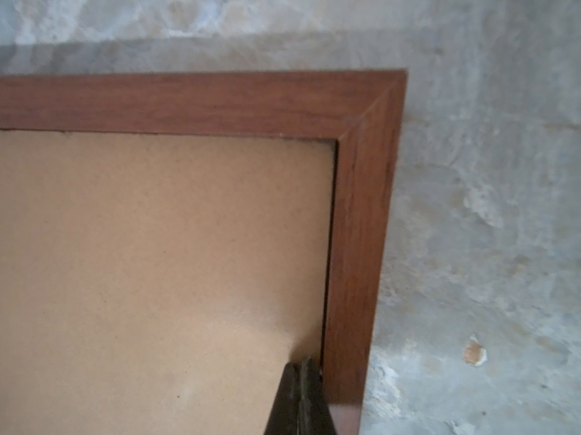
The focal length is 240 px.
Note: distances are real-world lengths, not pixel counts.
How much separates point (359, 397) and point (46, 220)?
0.478 feet

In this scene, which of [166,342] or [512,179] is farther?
[166,342]

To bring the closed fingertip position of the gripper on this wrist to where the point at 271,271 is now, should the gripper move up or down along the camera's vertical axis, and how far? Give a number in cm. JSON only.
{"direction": "up", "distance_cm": 3.7}

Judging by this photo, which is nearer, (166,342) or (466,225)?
(466,225)

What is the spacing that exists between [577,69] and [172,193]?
4.89 inches

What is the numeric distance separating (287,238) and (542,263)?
0.271ft

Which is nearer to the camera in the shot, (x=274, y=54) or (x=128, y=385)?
(x=274, y=54)

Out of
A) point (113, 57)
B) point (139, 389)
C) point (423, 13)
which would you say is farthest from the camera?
point (139, 389)

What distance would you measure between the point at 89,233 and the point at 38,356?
93 mm

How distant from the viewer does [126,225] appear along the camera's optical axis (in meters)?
0.099

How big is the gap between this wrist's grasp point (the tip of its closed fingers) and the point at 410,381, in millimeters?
46

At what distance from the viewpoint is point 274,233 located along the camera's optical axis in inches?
3.36

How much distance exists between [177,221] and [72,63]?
0.067 metres

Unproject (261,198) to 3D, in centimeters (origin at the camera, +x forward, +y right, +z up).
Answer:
(8.4, -1.0, 0.5)

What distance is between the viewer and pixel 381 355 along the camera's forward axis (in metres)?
0.093

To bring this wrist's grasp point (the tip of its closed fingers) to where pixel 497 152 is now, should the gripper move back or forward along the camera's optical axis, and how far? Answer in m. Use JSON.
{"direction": "back", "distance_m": 0.020}

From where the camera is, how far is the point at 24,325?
0.132m

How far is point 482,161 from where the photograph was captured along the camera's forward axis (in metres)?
0.073

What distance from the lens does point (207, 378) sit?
11.0 cm

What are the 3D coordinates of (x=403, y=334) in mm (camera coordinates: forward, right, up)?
(89, 44, -42)

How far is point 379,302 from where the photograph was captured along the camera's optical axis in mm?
89

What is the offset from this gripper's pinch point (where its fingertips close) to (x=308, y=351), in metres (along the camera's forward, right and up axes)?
(0.001, 0.005, 0.007)

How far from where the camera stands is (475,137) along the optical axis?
72 millimetres

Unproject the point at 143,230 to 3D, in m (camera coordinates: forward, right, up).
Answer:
(0.098, -0.057, -0.005)

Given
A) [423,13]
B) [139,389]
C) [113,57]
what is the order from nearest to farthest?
1. [423,13]
2. [113,57]
3. [139,389]

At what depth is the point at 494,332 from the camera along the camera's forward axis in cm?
8.2

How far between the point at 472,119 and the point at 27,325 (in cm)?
21.8
